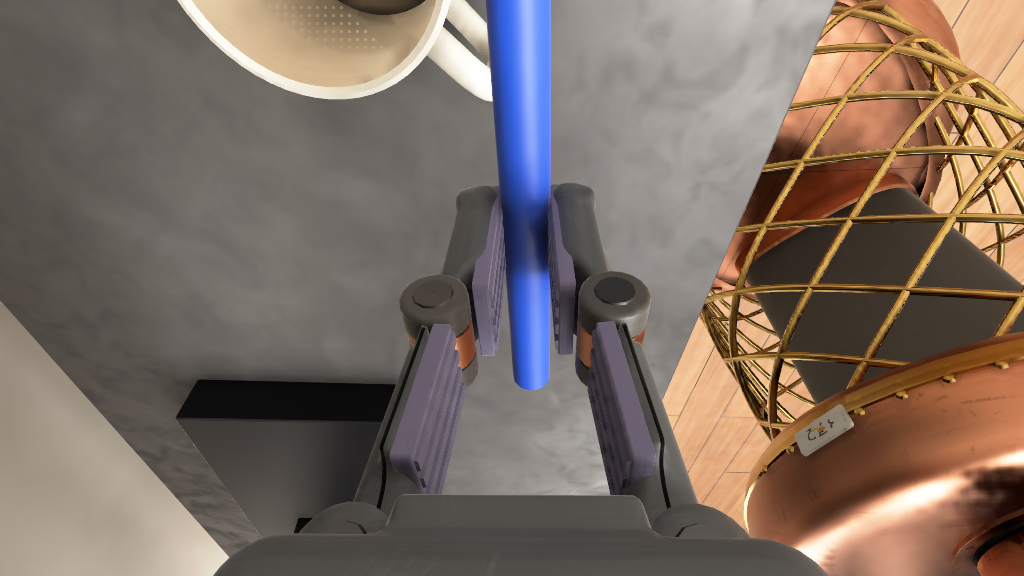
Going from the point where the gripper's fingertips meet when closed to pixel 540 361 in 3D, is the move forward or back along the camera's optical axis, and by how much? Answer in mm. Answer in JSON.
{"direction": "forward", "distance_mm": 35}

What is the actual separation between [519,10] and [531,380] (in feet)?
0.391

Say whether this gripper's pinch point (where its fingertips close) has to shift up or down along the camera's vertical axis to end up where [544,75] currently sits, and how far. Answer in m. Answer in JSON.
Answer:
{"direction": "up", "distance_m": 0.037}

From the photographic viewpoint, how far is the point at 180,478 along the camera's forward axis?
0.534 meters

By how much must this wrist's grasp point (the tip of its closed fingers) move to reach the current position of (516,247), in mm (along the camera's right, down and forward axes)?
(-3, -1, 2)

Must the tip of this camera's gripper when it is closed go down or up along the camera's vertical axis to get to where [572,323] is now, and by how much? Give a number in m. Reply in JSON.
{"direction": "down", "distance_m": 0.019}

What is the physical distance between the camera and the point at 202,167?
0.286m

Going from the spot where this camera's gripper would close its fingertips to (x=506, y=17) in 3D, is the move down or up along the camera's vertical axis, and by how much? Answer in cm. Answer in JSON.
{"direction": "up", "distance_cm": 4.4}

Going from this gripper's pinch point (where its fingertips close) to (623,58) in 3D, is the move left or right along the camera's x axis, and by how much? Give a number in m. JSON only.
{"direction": "right", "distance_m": 0.053}

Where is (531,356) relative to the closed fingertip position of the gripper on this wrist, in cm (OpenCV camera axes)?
(0.3, 3.5, 3.2)

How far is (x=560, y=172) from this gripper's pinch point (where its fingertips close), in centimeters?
16.6

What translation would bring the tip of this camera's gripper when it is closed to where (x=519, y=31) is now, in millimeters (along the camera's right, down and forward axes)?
(-2, -42, -35)

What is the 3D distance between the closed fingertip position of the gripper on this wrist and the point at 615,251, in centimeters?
20.5

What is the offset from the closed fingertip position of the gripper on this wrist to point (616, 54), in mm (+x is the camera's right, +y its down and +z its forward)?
(49, -107, 110)

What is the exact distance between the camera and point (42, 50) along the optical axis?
242 millimetres

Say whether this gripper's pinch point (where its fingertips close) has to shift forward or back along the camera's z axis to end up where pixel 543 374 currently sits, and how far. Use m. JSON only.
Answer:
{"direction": "forward", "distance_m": 0.041}

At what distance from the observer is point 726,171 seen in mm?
290

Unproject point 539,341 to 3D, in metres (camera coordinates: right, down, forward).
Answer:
(0.009, 0.018, 0.164)
